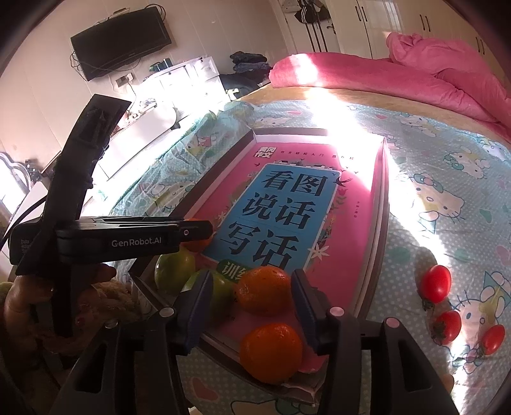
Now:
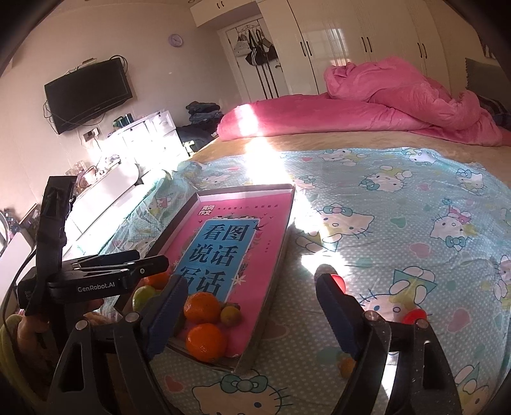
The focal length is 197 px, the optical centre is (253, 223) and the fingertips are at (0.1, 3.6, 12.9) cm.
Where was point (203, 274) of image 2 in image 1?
[264, 237]
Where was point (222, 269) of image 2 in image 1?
[293, 232]
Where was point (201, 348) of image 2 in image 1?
[265, 366]
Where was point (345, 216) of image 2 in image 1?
[438, 192]
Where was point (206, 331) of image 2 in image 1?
[280, 342]
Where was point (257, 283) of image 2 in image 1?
[347, 261]
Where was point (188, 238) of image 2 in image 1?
[241, 184]
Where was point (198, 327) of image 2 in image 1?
[263, 331]
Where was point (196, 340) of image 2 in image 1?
[259, 352]
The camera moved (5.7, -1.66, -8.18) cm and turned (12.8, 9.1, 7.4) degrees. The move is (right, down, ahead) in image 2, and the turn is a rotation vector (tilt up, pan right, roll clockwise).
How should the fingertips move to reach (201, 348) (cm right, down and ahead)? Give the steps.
Match in image 1: (265, 366)
Lens distortion: noticeable, but triangulation still works here
With the camera's turn undone = (265, 366) rotated by (-12.8, -9.1, -7.4) degrees = (258, 445)
Disparity in y = 445 - 348 = 97 px
Pixels from centre = 445 - 223 = 222 px
Depth = (focal length * move down - pixels from centre * move ahead) / disparity = (197 * (-1.66) - 222 * (-8.18)) / 97 = (-327.02 - (-1815.96)) / 97 = 1488.94 / 97 = 15.3 cm
Right of the camera ~ -4.9 cm
Down from the camera ~ 11.8 cm
From the fingertips = (right, down, depth) - fingertips = (-4.9, 11.8, 15.3) - (0.1, 3.6, 12.9) = (-5.0, 8.2, 2.4) cm
Between the fingers? no
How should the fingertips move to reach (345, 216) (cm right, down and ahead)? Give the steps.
Match in image 1: (438, 192)
Lens distortion: too large to triangulate
Depth ~ 29.0 cm
Right of the camera ~ 14.8 cm
Down from the camera ~ -1.1 cm
From the fingertips = (right, down, depth) - fingertips = (14.8, -1.1, 29.0) - (0.1, 3.6, 12.9) = (14.7, -4.7, 16.1) cm
Between the fingers? no
